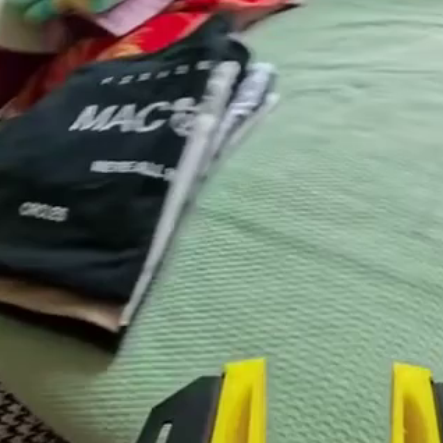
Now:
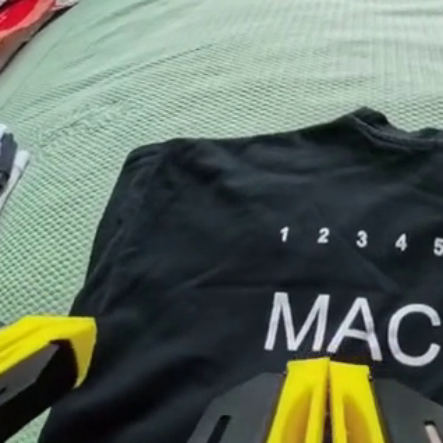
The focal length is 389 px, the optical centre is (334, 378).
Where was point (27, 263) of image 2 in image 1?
[275, 166]
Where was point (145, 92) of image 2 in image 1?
[386, 88]
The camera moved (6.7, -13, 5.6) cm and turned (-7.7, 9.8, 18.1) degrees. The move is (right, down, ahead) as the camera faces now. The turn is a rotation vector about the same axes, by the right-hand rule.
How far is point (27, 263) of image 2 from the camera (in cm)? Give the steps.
In image 1: (275, 166)
Lens distortion: too large to triangulate
Depth by eye: about 26.1 cm
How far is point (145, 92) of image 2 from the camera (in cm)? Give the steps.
In image 1: (386, 88)
Lens distortion: too large to triangulate
Depth by eye: about 31.6 cm
